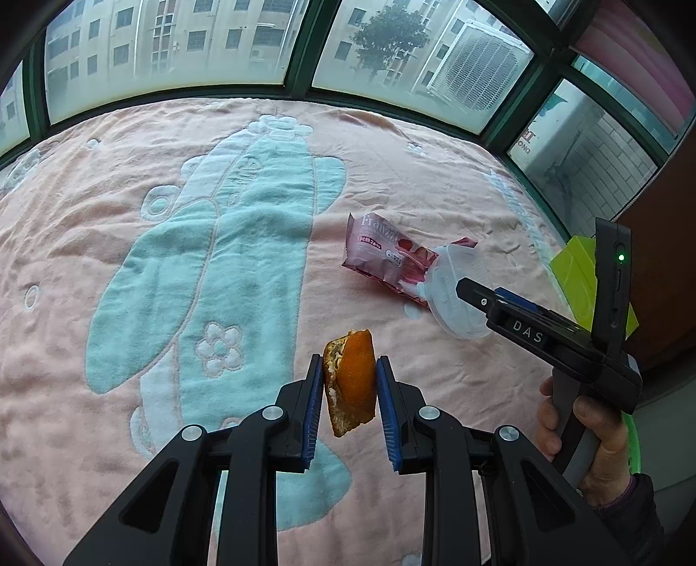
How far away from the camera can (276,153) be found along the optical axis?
0.31 metres

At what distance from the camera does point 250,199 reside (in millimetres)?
252

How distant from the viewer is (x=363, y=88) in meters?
0.47

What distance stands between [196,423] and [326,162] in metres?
0.33

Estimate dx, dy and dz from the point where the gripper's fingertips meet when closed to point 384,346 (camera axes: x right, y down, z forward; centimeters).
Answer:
(3.1, 0.6, 8.6)

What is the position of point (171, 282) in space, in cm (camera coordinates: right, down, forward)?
(-14.3, -1.1, 18.4)

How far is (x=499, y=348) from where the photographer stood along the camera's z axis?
0.840 feet

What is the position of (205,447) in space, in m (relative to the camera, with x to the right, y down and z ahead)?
(-0.043, 0.045, 0.063)

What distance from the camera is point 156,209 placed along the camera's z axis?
8.29 inches

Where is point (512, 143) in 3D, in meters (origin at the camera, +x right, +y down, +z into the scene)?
(0.542, -0.502, 0.649)

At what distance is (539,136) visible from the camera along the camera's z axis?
69.1cm

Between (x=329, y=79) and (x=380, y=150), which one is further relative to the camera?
(x=329, y=79)

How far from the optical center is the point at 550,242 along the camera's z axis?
0.47 m

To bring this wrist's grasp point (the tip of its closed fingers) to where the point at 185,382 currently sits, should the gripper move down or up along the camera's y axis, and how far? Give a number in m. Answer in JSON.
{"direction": "down", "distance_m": 0.024}

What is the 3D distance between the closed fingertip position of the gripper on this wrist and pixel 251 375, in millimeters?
81

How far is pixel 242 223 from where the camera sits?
0.23 metres

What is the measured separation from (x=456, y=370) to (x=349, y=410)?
15.1 cm

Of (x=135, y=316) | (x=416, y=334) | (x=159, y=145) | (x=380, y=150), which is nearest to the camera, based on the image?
(x=135, y=316)

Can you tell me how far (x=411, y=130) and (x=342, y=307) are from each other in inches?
19.10

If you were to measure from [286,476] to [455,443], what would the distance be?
13.0cm

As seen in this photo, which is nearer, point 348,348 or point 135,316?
point 348,348

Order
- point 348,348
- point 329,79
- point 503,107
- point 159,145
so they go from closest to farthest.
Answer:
1. point 348,348
2. point 159,145
3. point 329,79
4. point 503,107

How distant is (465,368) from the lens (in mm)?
229

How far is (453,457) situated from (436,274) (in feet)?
0.72

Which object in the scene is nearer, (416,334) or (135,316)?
(135,316)

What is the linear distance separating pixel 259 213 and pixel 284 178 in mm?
73

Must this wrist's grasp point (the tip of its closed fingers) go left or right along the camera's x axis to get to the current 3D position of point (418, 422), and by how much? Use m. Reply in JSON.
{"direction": "right", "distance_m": 0.022}
